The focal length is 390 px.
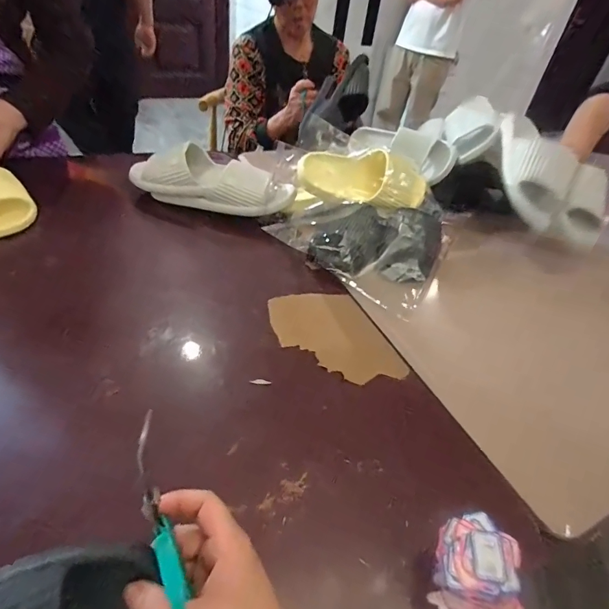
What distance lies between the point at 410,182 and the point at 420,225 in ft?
0.316

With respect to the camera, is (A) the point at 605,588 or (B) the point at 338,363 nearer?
(B) the point at 338,363

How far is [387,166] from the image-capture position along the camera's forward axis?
2.309ft

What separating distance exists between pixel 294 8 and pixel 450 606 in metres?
1.185

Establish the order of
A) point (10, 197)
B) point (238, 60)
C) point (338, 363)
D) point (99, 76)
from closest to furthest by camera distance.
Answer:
point (338, 363) < point (10, 197) < point (238, 60) < point (99, 76)

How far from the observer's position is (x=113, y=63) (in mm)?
1745

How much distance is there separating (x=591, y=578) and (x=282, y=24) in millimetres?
1465

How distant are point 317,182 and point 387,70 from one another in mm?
2134

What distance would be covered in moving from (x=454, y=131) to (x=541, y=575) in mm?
1010

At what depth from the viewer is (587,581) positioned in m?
0.812

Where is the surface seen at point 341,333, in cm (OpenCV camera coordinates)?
(5.1, 4.1, 54.1)

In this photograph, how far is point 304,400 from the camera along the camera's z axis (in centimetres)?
46.0

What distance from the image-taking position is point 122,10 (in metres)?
1.635

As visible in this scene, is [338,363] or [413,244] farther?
[413,244]

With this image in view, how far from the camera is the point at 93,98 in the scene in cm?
169.8

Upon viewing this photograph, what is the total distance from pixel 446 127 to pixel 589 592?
1019mm

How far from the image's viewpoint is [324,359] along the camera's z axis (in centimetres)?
50.5

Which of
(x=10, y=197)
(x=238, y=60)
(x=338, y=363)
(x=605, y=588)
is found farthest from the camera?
(x=238, y=60)

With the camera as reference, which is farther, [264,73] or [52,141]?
[264,73]

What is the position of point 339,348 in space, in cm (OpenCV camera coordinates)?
(4.7, 5.9, 52.1)

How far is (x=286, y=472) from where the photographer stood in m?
0.392

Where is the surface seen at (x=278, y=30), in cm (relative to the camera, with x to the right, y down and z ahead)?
(-7.2, -74.8, 107.5)

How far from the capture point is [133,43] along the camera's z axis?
171.3cm
